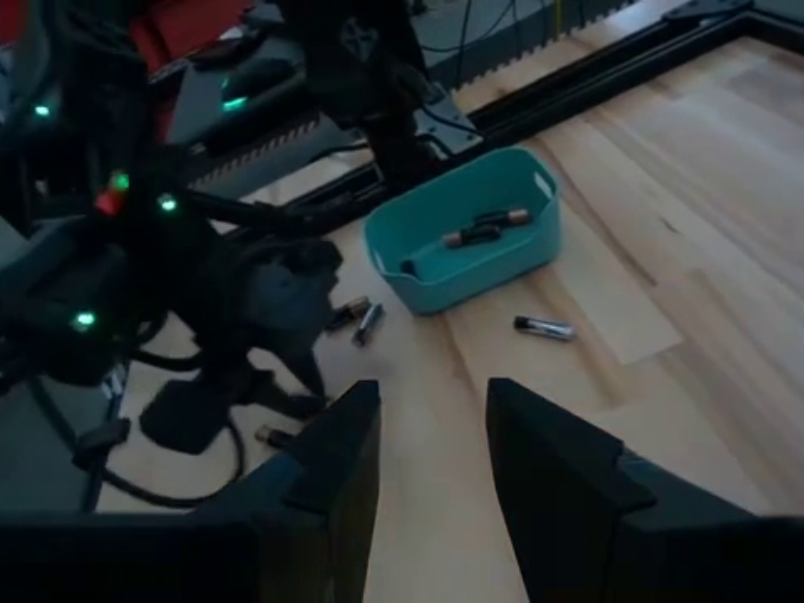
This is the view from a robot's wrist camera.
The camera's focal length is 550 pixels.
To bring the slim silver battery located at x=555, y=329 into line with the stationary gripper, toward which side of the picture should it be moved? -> left
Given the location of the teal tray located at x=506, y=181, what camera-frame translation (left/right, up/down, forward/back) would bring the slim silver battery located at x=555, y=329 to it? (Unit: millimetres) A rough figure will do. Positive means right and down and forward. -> [-10, -125, 98]
